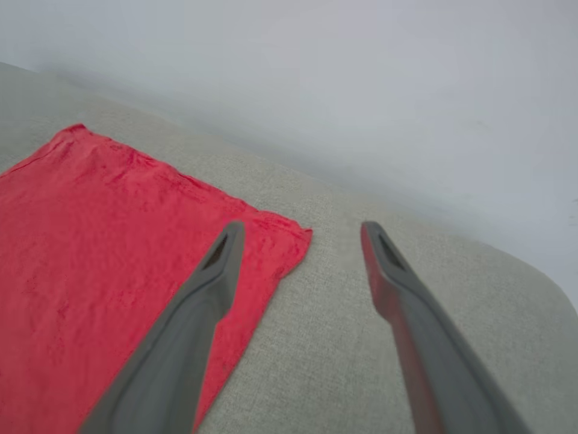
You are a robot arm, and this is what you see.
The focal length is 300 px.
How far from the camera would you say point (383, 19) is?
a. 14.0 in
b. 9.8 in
a
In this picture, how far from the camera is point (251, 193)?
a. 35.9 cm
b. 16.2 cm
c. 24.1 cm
a
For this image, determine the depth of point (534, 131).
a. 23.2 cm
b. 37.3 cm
b
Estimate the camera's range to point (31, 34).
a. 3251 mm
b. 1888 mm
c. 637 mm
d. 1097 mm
c
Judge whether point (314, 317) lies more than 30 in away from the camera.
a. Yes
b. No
b
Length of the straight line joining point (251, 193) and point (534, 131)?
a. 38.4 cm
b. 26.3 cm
a
